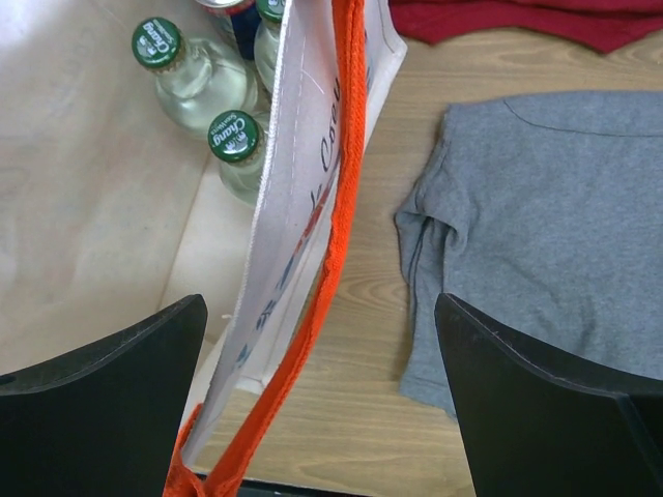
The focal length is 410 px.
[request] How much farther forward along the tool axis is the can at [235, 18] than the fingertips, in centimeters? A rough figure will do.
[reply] 19 centimeters
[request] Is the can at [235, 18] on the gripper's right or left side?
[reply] left
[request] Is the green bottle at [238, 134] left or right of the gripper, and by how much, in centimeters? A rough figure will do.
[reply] left by 4 centimeters
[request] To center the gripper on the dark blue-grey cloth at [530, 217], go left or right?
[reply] right
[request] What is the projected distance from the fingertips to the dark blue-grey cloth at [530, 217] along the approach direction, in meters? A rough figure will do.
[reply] 0.15 meters
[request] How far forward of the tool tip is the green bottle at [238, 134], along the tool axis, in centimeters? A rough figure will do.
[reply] 10 centimeters
